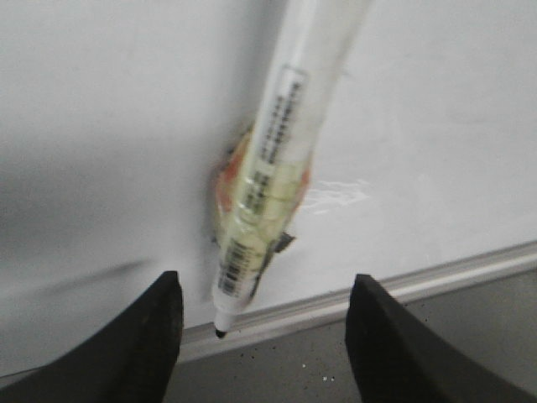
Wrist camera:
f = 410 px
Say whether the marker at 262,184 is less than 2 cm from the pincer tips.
no
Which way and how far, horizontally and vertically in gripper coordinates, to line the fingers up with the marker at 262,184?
0.1 cm to the left and 3.4 cm up
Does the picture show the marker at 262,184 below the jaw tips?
no
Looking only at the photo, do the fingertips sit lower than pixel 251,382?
no
